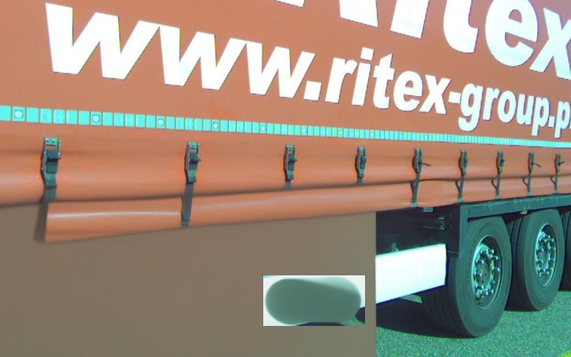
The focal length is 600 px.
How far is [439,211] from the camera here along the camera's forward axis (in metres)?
4.95

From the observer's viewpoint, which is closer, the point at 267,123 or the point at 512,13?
the point at 267,123

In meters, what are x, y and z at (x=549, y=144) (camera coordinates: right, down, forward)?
(2.35, -0.31, 5.86)

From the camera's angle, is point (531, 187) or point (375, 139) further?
point (531, 187)

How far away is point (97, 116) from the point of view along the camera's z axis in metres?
2.27

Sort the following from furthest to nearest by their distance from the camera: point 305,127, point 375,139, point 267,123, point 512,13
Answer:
point 512,13 > point 375,139 > point 305,127 > point 267,123

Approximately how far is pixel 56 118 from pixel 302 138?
5.91ft

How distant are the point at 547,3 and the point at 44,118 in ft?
16.5

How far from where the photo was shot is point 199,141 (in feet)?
10.6

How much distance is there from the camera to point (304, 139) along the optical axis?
3733mm

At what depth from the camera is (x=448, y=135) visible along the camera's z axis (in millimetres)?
4523

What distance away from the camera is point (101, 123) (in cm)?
238

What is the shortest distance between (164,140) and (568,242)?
16.3ft

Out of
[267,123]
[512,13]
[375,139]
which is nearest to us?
[267,123]

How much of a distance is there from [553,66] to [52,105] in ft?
16.6

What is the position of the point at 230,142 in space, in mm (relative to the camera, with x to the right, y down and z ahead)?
(-318, -194, 3388)

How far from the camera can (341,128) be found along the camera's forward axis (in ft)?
11.1

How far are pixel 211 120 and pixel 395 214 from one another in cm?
204

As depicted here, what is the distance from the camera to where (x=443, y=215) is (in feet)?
16.1

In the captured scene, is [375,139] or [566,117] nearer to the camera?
[375,139]

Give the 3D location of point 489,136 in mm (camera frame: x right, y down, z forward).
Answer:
(1550, -324, 4961)

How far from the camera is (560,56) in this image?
6074 mm

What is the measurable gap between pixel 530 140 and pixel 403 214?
56.4 inches
